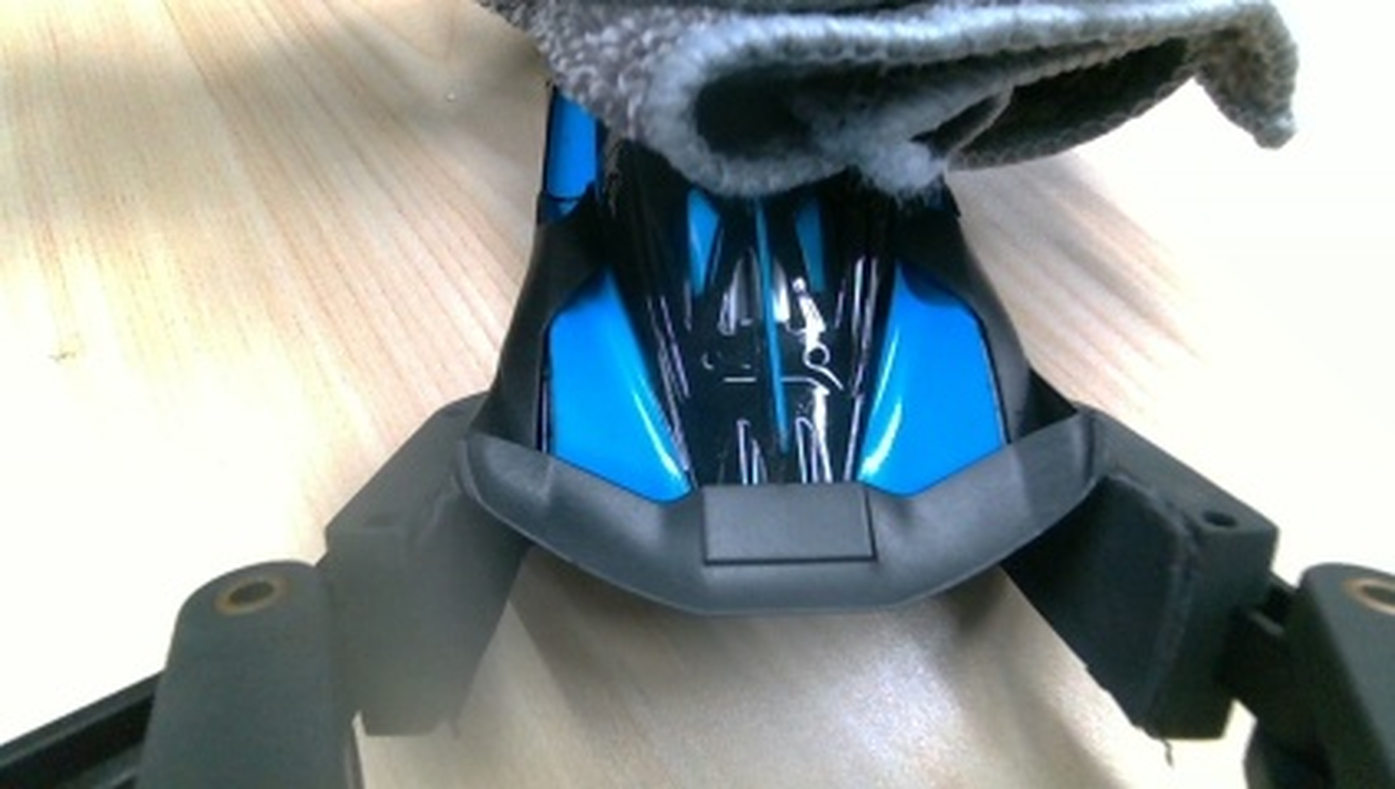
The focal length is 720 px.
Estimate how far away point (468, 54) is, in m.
0.162
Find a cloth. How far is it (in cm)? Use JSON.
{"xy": [889, 64], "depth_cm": 7.5}
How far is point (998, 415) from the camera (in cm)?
7.1
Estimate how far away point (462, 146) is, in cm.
14.7
